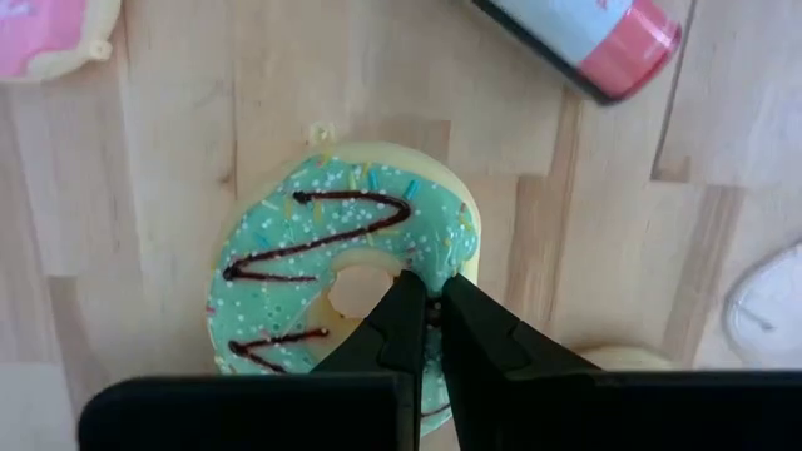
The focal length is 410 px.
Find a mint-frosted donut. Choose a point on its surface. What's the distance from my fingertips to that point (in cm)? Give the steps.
Where the fingertips would meet: at (439, 293), depth ≈ 10.9 cm
Mint-frosted donut: at (369, 207), depth ≈ 9.5 cm
Forward = object depth - fingertip depth = 9.5 - 10.9 = -1.4 cm
Right of the fingertips ≈ -1.8 cm
Down from the fingertips ≈ -2.2 cm
Straight-line distance = sqrt(forward^2 + right^2 + down^2) = sqrt((-1.4)^2 + (-1.8)^2 + (-2.2)^2) = 3.2 cm
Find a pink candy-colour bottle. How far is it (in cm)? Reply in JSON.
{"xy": [608, 39], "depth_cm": 12.5}
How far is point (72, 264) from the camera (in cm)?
18.0
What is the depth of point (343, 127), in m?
0.164
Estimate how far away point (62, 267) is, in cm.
18.0
